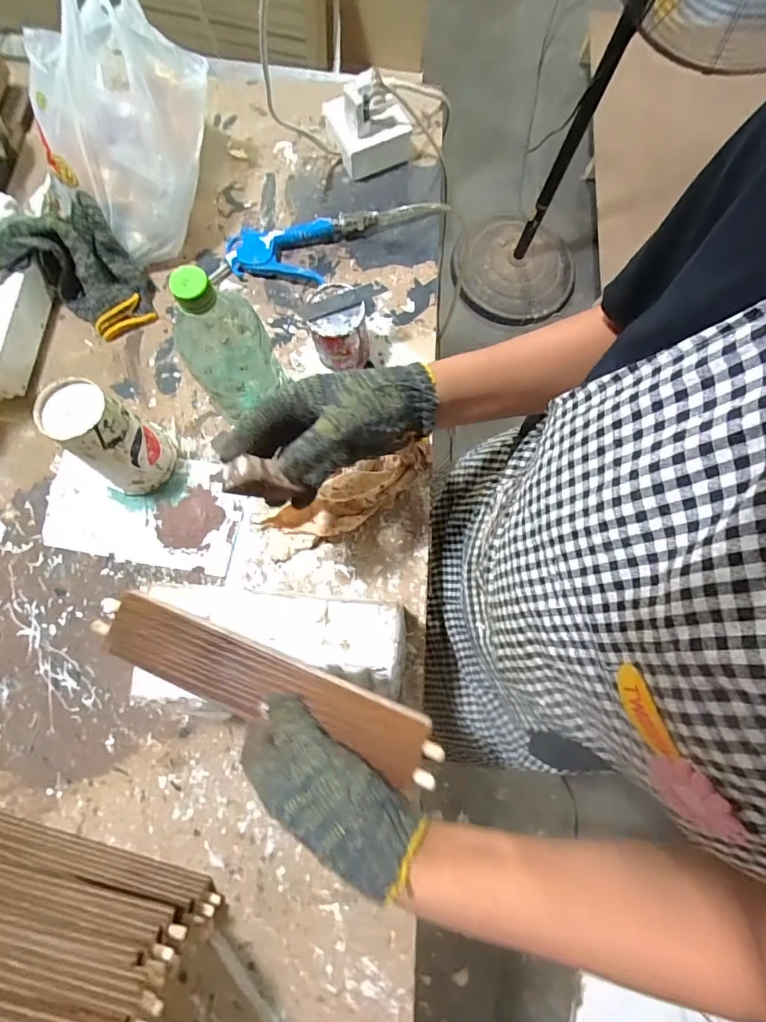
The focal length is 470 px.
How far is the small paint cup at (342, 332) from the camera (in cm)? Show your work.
Edges: (338, 283), (338, 371)
Real size ≈ 10.1 cm
Apparent size = 371 - 283 = 88 px
Distance from the camera = focal length × real size / apparent size = 470 × 10.1 / 88 = 53.9 cm
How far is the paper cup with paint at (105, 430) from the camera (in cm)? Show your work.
Edges: (44, 388), (169, 480)
Real size ≈ 16.1 cm
Apparent size = √((169 - 44)² + (480 - 388)²) = 155 px
Distance from the camera = focal length × real size / apparent size = 470 × 16.1 / 155 = 48.8 cm
